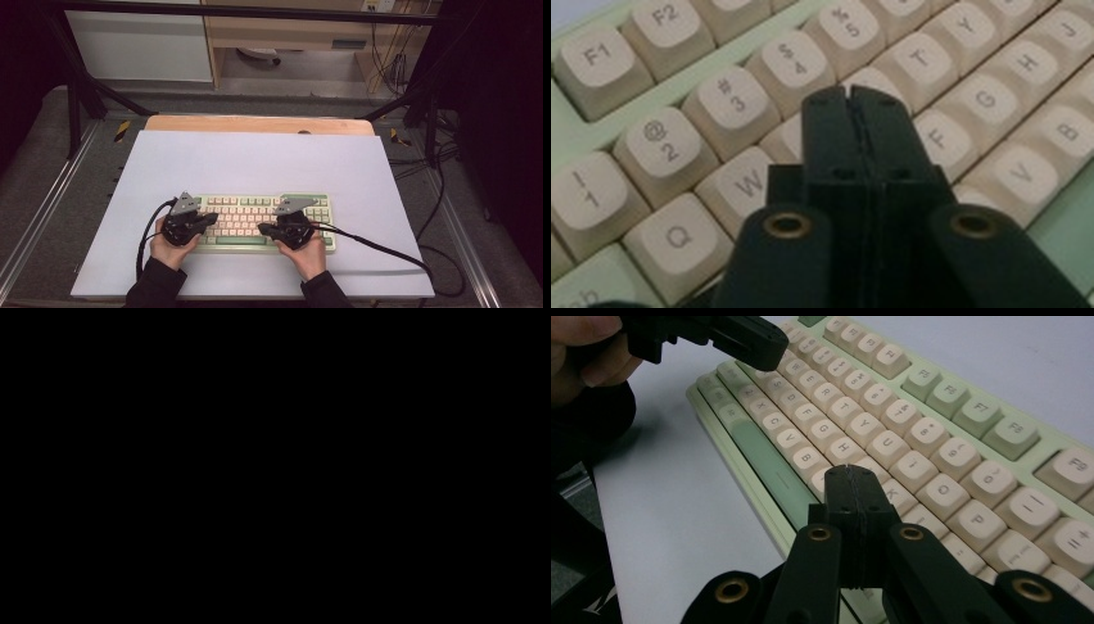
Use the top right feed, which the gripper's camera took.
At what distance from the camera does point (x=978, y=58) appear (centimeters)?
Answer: That's 15.6 cm.
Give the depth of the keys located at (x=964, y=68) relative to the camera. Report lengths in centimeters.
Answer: It's 15.5 cm away.
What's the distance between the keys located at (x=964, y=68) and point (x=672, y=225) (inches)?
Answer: 3.4 in
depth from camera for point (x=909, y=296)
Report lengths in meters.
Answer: That's 0.080 m.
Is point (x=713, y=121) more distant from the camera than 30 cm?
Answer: nope
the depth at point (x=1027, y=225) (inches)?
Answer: About 5.4 in.
